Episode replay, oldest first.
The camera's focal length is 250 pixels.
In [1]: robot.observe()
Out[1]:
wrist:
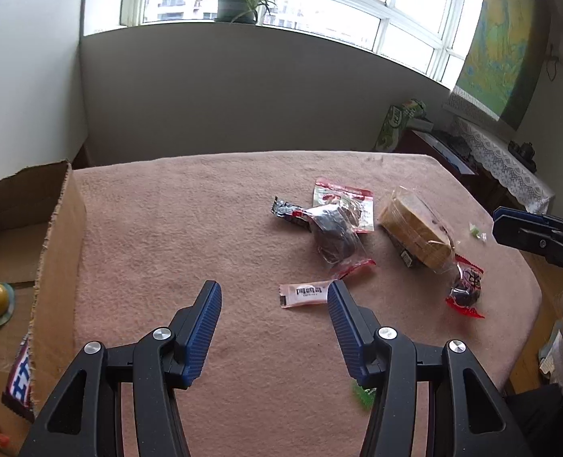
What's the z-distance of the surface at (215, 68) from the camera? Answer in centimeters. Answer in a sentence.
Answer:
The camera is 58cm from the surface at (215, 68).
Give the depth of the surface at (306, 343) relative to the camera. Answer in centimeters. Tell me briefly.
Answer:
Close to 17cm.
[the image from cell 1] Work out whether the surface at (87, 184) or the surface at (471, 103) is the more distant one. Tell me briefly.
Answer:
The surface at (471, 103).
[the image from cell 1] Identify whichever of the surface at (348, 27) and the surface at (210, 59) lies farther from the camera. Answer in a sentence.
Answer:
That would be the surface at (348, 27).
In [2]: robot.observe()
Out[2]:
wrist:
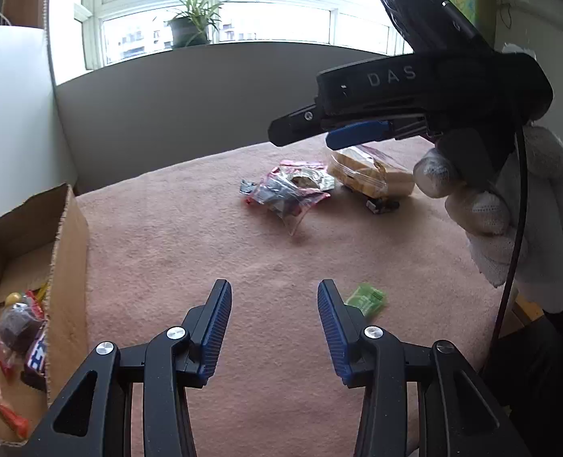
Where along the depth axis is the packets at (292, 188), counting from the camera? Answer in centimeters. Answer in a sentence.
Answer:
The packets at (292, 188) sit about 25cm away.
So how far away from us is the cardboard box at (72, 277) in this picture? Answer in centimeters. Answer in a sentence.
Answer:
That's 15cm.
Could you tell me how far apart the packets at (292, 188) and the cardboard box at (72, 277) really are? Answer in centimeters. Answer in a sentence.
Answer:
I'd say 22cm.
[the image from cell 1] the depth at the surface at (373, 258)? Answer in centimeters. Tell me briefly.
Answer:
Roughly 24cm.
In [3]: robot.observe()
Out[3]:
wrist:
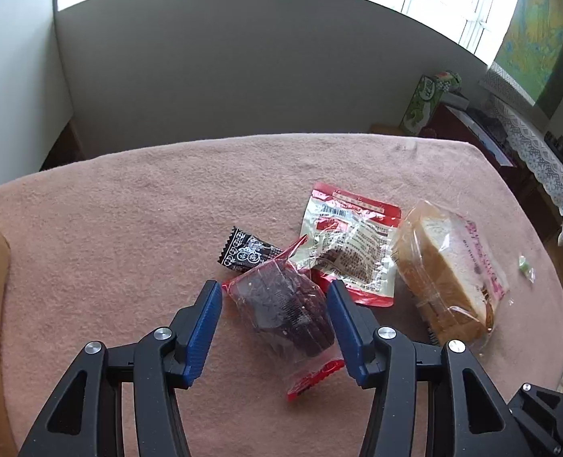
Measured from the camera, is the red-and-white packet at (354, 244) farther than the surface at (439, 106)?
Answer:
no
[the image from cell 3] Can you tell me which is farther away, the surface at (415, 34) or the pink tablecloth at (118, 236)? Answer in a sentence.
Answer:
I'd go with the surface at (415, 34).
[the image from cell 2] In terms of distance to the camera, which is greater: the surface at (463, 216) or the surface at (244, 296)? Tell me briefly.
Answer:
the surface at (244, 296)
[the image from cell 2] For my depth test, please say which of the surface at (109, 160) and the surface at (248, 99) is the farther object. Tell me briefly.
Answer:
The surface at (248, 99), by depth.
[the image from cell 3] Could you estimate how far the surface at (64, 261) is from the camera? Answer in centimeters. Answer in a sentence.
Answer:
That's 13cm.
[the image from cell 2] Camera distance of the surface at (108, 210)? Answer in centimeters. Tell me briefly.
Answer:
About 27cm from the camera.
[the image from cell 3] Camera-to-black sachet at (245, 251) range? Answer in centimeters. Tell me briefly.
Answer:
Roughly 15cm.
